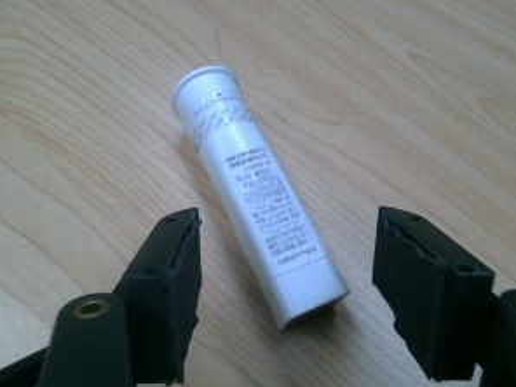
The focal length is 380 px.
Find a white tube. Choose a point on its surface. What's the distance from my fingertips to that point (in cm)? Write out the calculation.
Where the fingertips would meet: pixel (285, 231), depth ≈ 11.2 cm
White tube: pixel (258, 187), depth ≈ 11.4 cm
Forward = object depth − fingertip depth = 11.4 − 11.2 = 0.2 cm
Right of the fingertips ≈ -0.8 cm
Down from the fingertips ≈ -1.3 cm
Distance = √(forward² + right² + down²) = √(0.2² + (-0.8)² + (-1.3)²) = 1.5 cm
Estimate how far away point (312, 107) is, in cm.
15.9
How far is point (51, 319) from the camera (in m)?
0.113
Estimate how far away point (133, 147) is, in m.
0.144
